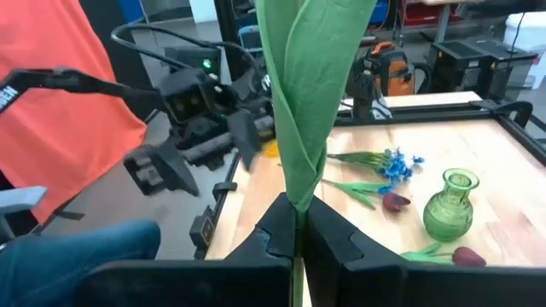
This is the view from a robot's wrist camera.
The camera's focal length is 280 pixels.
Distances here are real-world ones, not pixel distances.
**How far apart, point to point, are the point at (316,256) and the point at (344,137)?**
roughly 76.0 centimeters

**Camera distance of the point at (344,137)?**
The point at (344,137) sits about 81.0 centimeters away.

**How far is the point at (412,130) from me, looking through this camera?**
Its depth is about 79.5 centimeters.

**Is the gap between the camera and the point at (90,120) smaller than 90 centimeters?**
no

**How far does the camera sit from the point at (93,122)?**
Looks like 224.8 centimeters.

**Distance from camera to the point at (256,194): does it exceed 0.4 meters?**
yes

